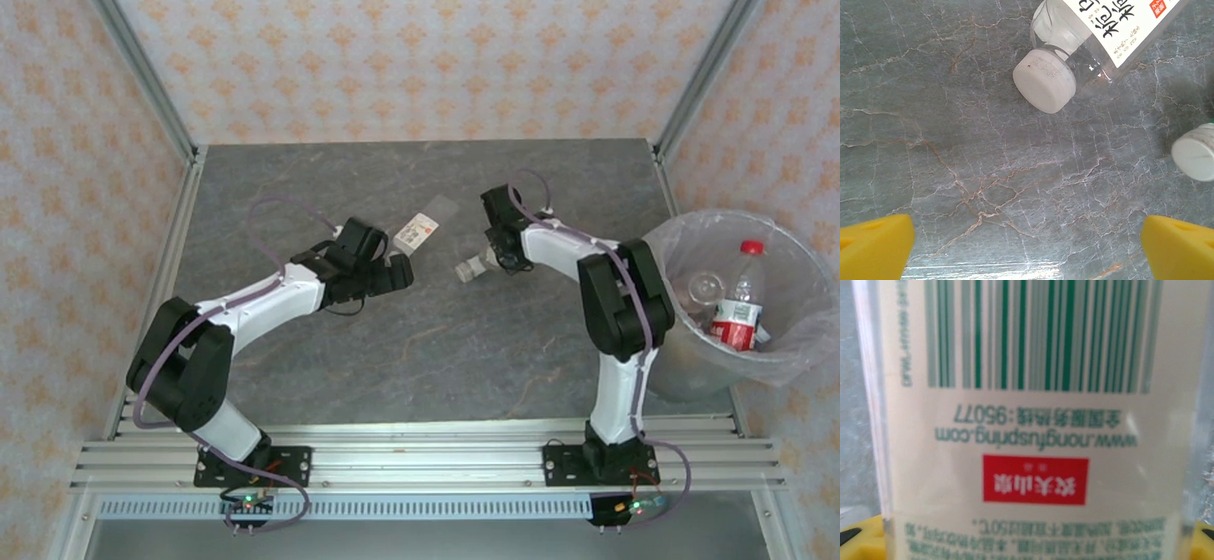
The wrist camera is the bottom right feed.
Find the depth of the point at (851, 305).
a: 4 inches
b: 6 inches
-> b: 6 inches
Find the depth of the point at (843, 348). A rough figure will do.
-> 7 inches.
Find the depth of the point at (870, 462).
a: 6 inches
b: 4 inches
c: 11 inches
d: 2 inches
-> a: 6 inches
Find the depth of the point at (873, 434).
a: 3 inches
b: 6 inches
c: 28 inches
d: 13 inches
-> b: 6 inches
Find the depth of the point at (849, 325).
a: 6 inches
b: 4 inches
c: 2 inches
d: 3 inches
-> a: 6 inches
